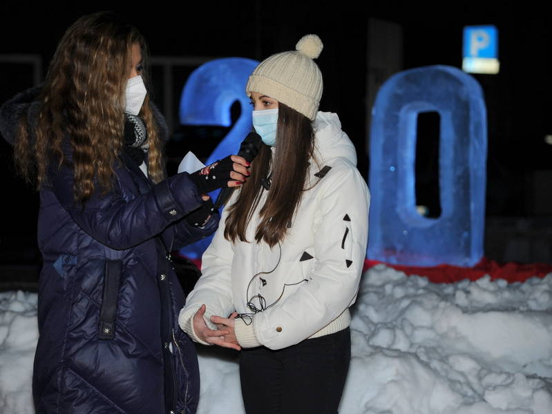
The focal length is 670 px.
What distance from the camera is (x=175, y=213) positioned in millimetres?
2448

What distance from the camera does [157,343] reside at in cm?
255

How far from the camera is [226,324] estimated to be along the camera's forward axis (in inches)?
95.7

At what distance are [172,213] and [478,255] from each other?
534 centimetres

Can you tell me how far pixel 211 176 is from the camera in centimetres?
248

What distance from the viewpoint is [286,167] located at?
2.52 m

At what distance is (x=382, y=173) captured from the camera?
24.2 ft

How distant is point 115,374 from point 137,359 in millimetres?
97

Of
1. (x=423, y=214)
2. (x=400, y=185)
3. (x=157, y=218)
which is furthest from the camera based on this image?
(x=423, y=214)

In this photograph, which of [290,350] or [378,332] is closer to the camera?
[290,350]

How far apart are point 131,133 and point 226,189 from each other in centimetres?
45

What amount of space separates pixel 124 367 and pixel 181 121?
5.30m

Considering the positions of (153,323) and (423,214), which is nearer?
(153,323)

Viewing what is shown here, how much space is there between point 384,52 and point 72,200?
47.9ft

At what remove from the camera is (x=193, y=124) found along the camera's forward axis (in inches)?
288

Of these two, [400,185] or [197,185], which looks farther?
[400,185]

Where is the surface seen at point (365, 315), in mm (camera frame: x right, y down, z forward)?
(653, 795, 4908)

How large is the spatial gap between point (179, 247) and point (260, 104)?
0.73m

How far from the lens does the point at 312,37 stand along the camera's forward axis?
2.67 metres

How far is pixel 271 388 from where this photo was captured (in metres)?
2.47

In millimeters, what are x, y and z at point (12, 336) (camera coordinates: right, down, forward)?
(-1719, 848, 4340)

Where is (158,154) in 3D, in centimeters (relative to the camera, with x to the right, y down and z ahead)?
(-51, -23, 290)

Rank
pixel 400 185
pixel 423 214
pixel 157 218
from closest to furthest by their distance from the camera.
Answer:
pixel 157 218, pixel 400 185, pixel 423 214
